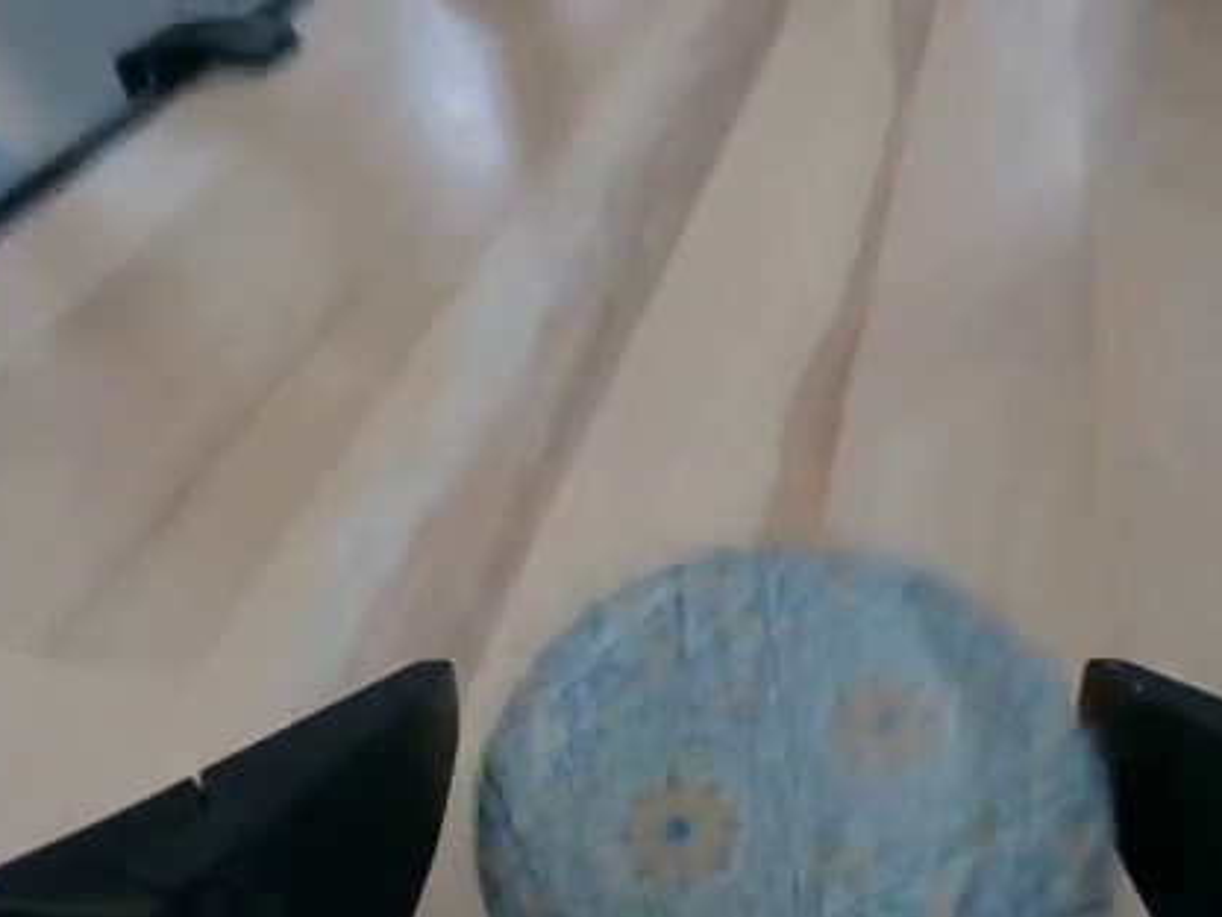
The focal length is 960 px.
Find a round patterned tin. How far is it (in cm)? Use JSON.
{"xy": [800, 795], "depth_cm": 8.4}
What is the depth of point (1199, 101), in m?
0.26
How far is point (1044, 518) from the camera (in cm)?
16.3
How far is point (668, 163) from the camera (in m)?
0.26
